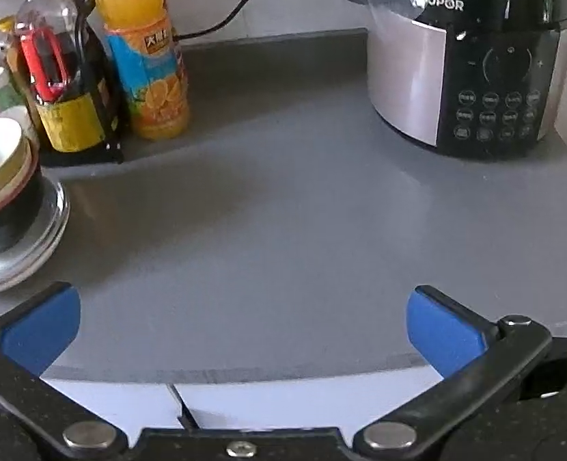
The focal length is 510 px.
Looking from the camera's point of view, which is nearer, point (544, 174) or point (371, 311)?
point (371, 311)

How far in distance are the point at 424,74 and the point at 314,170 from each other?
16.9 cm

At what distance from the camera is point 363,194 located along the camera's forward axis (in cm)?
55.7

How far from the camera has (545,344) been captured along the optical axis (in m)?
0.082

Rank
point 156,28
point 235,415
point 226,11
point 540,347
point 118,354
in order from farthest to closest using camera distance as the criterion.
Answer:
point 226,11 → point 156,28 → point 235,415 → point 118,354 → point 540,347

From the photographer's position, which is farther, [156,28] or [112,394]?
[156,28]

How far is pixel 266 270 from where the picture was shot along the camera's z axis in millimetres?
490

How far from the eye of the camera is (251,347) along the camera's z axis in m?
0.427

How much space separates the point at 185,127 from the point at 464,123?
367 millimetres

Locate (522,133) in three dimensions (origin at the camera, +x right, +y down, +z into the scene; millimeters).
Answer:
(274, -103, 530)

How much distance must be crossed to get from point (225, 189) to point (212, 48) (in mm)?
292

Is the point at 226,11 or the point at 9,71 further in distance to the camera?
the point at 226,11

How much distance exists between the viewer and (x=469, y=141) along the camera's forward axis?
1.793 feet

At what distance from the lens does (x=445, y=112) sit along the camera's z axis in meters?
0.535

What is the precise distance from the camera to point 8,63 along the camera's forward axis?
0.580 meters

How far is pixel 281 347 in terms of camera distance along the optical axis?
425mm

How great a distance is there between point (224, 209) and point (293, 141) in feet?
0.472

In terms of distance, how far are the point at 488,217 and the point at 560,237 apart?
0.271 ft

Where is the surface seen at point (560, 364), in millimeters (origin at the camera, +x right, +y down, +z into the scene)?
(51, 26, 82)

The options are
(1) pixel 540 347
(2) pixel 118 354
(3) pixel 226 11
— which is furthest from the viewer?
(3) pixel 226 11

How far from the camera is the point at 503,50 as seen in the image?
18.05 inches

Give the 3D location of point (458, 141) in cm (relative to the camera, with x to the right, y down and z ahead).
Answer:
(20.0, -9.7, 55.1)

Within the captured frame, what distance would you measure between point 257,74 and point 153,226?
336 mm
